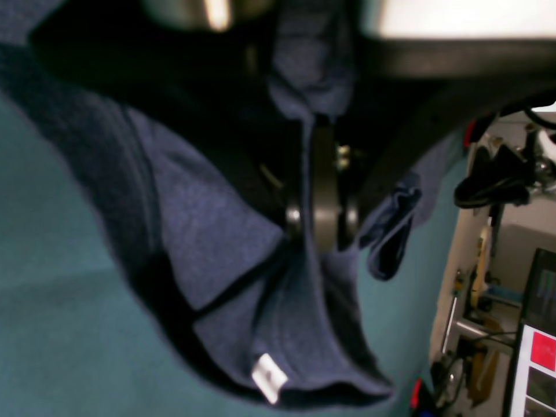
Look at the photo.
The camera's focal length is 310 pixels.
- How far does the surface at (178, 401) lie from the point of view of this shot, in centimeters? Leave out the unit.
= 16.5
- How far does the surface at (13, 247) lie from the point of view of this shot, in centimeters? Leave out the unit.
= 10.3
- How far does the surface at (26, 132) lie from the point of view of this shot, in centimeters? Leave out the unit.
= 9.9
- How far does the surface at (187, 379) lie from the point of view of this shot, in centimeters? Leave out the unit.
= 16.6
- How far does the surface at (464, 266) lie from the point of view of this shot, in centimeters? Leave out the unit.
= 98.4
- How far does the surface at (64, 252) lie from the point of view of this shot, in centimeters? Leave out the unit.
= 11.4
